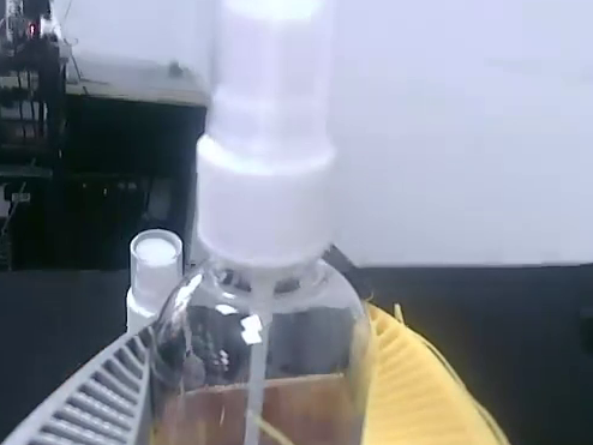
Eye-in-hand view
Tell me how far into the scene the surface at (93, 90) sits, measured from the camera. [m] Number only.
1.606
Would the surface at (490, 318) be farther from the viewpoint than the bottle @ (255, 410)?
Yes.
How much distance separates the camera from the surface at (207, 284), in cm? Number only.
9.7
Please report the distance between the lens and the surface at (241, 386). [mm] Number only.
91
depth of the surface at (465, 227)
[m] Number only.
1.001
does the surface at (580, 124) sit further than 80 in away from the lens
No.
